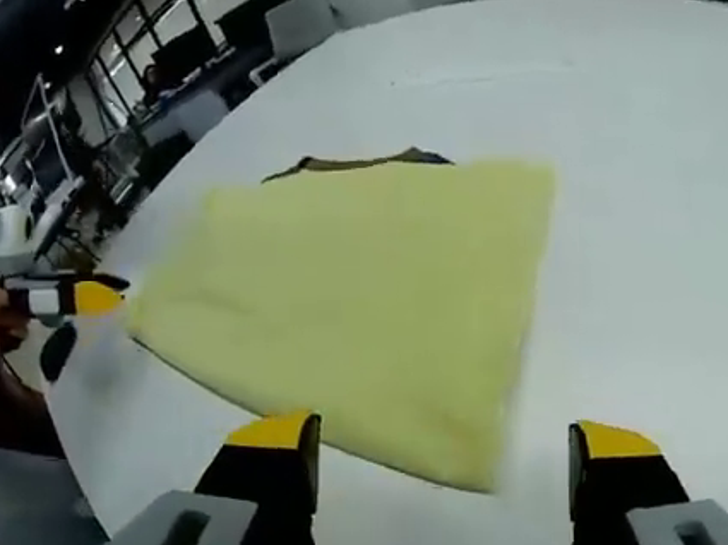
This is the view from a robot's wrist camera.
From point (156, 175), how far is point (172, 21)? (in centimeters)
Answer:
They're about 268.6 centimeters apart.
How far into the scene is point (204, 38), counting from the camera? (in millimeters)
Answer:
Roughly 2308 millimeters from the viewpoint.
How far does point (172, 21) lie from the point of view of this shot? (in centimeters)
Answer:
About 320.0 centimeters.
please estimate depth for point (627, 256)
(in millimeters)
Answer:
Depth: 157 millimeters.
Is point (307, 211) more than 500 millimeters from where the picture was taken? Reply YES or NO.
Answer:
NO
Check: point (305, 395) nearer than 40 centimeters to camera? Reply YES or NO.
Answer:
YES
